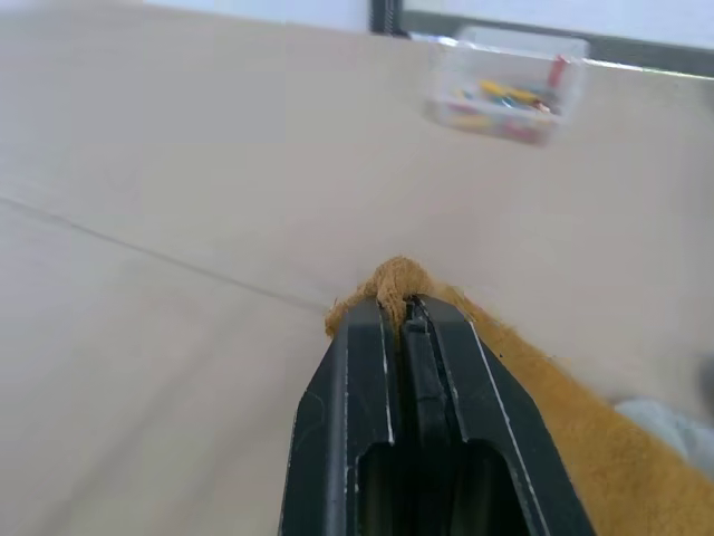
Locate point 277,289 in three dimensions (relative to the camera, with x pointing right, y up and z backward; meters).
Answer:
(-0.036, -0.011, -0.216)

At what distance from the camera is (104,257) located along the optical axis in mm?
232

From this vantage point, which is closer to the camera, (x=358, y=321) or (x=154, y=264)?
(x=358, y=321)

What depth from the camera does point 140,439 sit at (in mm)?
162

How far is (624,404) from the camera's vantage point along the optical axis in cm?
16.5

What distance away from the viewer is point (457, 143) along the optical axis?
12.54 inches

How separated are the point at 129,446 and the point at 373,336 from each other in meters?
0.134

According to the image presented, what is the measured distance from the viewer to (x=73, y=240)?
24.0 cm

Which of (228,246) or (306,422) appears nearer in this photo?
(306,422)

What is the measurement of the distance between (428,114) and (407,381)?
31.8 cm

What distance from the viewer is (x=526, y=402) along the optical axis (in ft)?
0.206

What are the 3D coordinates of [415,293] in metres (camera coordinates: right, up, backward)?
(0.013, -0.005, -0.092)

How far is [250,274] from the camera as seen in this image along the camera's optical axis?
0.733ft

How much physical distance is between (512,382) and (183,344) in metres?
0.161

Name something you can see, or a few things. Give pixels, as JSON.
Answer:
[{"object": "mustard yellow sock", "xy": [591, 442]}]

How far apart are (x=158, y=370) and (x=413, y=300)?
13.8 cm

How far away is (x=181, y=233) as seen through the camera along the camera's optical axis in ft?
0.802

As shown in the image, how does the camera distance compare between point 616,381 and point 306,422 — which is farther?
point 616,381
